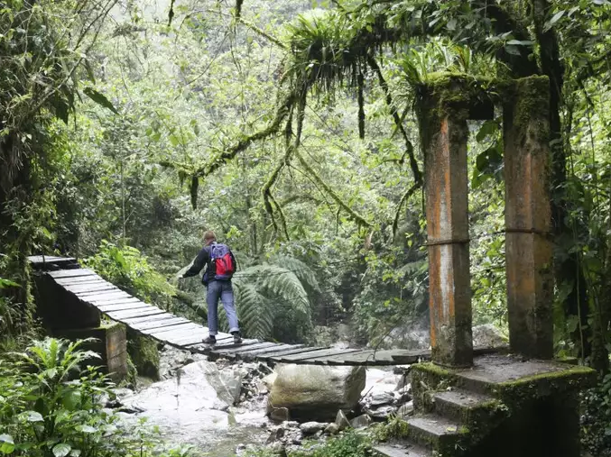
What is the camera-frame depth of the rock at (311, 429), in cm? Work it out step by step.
Edge pixels: (300, 430), (327, 424)
Real size across the line of sight ≈ 31.6 cm
Size in the image = √((327 - 300)² + (430 - 424)²) = 28 px
Focal length ≈ 580 px
Distance from the camera = focal length · real size / size in the image = 580 · 31.6 / 28 = 654.6 cm
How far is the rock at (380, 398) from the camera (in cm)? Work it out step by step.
Edge pixels: (368, 402), (394, 397)
Real size across the line of sight ≈ 34.8 cm
Size in the image = √((394 - 368)² + (402 - 397)²) = 26 px
Distance from the camera = focal length · real size / size in the image = 580 · 34.8 / 26 = 776.3 cm
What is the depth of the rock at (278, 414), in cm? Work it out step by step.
Edge pixels: (268, 414), (289, 414)
Real size across the line of sight ≈ 26.2 cm
Size in the image = 289 - 268 = 21 px
Distance from the camera = focal length · real size / size in the image = 580 · 26.2 / 21 = 723.6 cm
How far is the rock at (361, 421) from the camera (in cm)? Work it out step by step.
Edge pixels: (350, 425), (371, 418)
Real size across the line of sight ≈ 24.7 cm
Size in the image = √((371 - 350)² + (425 - 418)²) = 22 px
Distance from the camera = focal length · real size / size in the image = 580 · 24.7 / 22 = 651.2 cm
